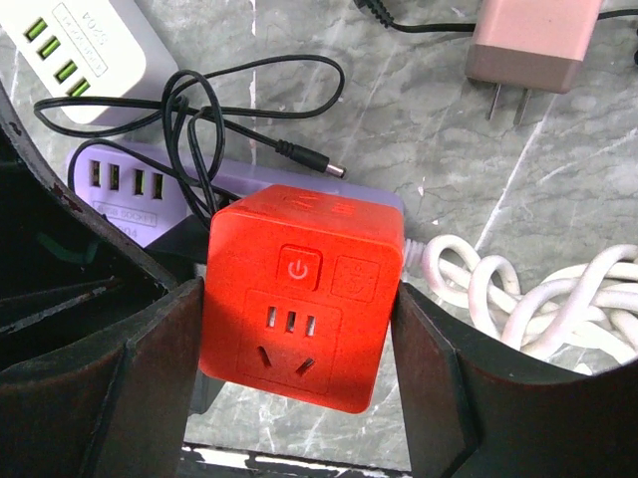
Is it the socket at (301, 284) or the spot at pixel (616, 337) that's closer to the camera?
The socket at (301, 284) is nearer.
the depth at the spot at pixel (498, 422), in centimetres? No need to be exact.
I'd say 6 centimetres.
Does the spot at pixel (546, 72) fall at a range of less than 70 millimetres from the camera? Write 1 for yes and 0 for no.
0
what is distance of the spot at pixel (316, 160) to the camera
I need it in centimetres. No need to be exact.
21 centimetres from the camera.
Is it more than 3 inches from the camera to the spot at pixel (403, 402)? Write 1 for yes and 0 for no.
1
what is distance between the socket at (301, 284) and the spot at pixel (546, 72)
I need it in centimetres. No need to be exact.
My estimate is 13 centimetres.
